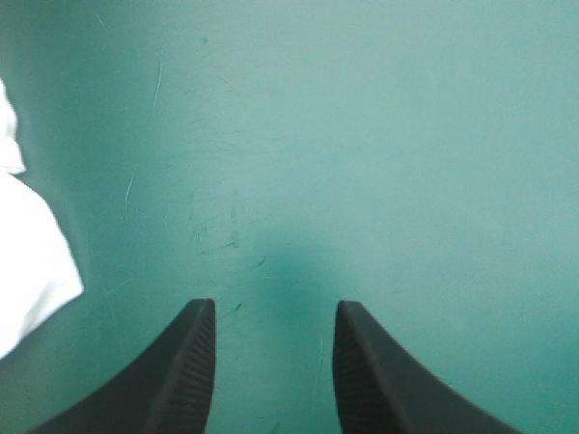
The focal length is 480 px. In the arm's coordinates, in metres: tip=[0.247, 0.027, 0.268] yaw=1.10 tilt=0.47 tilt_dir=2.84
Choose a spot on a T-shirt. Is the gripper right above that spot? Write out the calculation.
T-shirt: pixel (0, 271)
Going straight down, the gripper lands at: (293, 288)
Gap right in the picture ≈ -0.180 m
Gap up in the picture ≈ 0.008 m
Picture right, in the arm's axes = (cos(yaw), sin(yaw)) = (cos(1.10), sin(1.10)) = (0.454, 0.891)
Picture up, in the arm's axes = (-sin(yaw), cos(yaw)) = (-0.891, 0.454)
Move = gap right · picture right + gap up · picture up = -0.180 · (0.454, 0.891) + 0.008 · (-0.891, 0.454) = (-0.089, -0.157) m
New position = tip + move = (0.247, 0.027) + (-0.089, -0.157) = (0.158, -0.130) m
Distance to move = √((-0.089)² + (-0.157)²) = 0.180 m
Lined up (within 0.02 m)? 0.180 ≥ 0.02, so no
